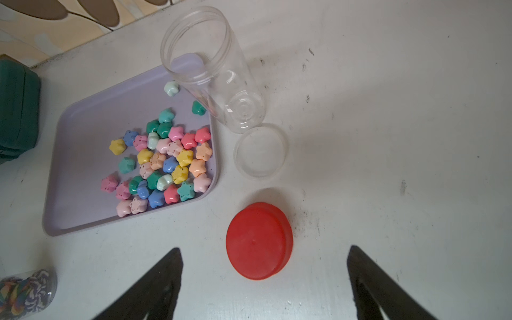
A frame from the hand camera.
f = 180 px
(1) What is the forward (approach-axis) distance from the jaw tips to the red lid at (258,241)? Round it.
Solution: Approx. 6 centimeters
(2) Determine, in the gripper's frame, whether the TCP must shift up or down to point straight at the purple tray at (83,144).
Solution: Down
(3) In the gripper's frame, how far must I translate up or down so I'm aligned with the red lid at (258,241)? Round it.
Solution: Down by 6 centimeters
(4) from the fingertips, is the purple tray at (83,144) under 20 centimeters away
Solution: No
